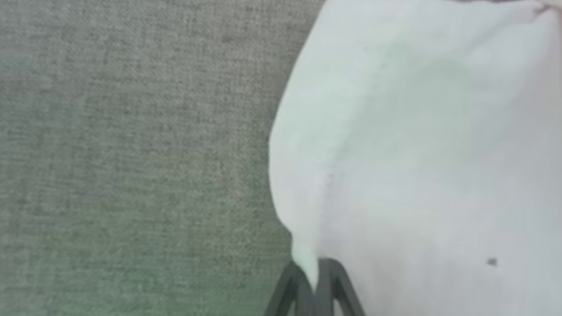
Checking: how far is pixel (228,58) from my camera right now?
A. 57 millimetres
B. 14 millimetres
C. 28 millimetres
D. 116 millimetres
D. 116 millimetres

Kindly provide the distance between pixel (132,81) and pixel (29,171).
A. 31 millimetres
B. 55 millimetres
A. 31 millimetres

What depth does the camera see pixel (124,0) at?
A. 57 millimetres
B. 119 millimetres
B. 119 millimetres

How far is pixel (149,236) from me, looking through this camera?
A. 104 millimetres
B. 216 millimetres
A. 104 millimetres

